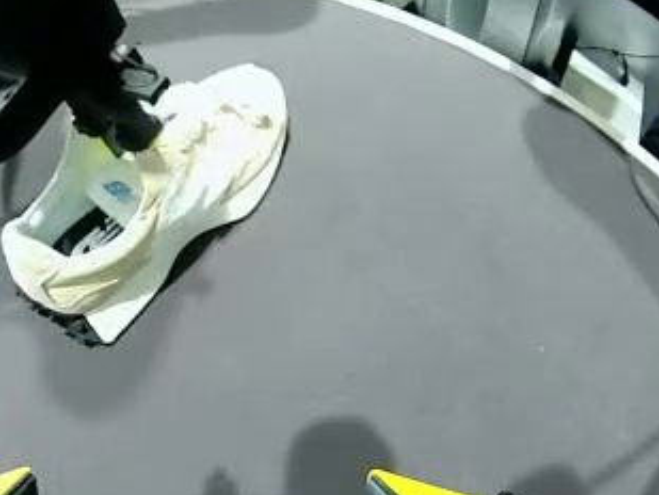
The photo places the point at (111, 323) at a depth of 31.4 cm.
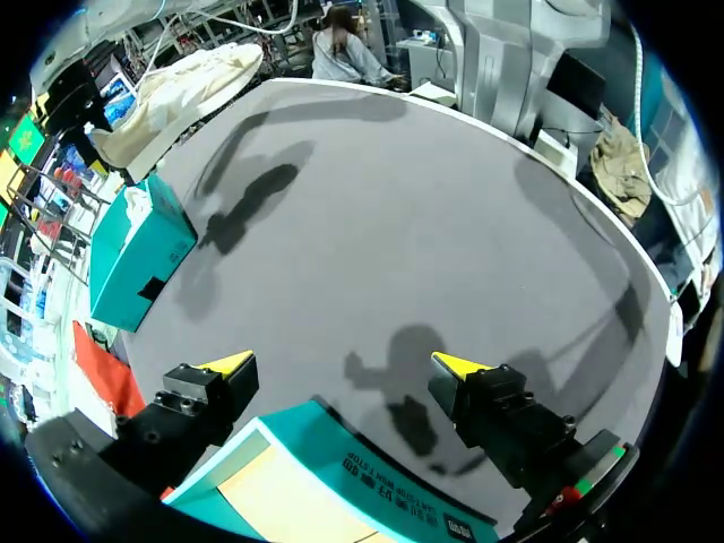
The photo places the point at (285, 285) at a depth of 35.7 cm.
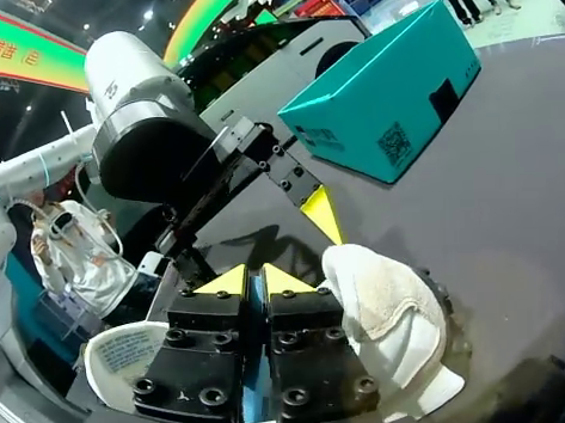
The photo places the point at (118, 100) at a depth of 17.4 cm.
